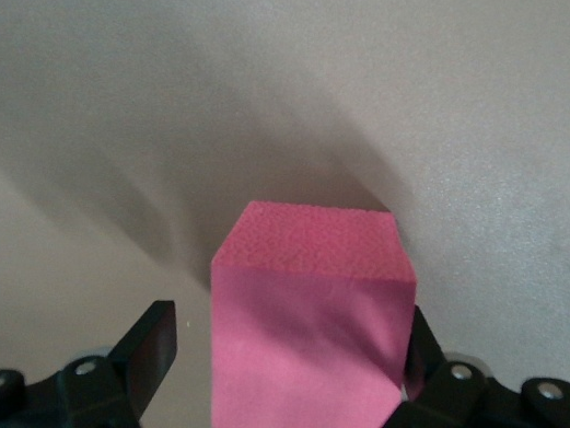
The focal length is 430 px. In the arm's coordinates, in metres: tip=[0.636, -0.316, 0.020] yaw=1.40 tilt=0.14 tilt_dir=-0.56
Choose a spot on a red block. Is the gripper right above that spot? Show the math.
Red block: at (310, 335)
Where the gripper would land: (286, 330)
Gap right in the picture ≈ 0.011 m
Gap up in the picture ≈ 0.022 m
Picture right, in the arm's axes = (cos(yaw), sin(yaw)) = (cos(1.40), sin(1.40)) = (0.170, 0.985)
Picture up, in the arm's axes = (-sin(yaw), cos(yaw)) = (-0.985, 0.170)
Move = gap right × picture right + gap up × picture up = 0.011 × (0.170, 0.985) + 0.022 × (-0.985, 0.170) = (-0.020, 0.015) m
New position = tip + move = (0.636, -0.316) + (-0.020, 0.015) = (0.616, -0.301) m
Distance to move = √((-0.020)² + 0.015²) = 0.025 m
Lined up (within 0.02 m)? 0.025 ≥ 0.02, so no
